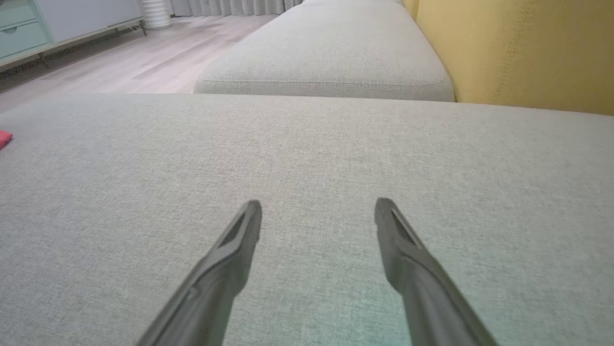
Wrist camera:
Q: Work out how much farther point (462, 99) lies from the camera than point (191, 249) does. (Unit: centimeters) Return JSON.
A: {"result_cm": 37.4}
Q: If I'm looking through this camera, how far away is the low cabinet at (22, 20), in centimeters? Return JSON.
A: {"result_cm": 175.7}
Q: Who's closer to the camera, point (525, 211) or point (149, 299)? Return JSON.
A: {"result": "point (149, 299)"}
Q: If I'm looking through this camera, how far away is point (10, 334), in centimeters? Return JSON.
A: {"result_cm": 14.5}
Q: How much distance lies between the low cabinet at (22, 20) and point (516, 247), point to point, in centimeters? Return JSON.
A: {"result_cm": 269.4}
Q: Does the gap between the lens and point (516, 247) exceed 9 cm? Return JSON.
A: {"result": true}
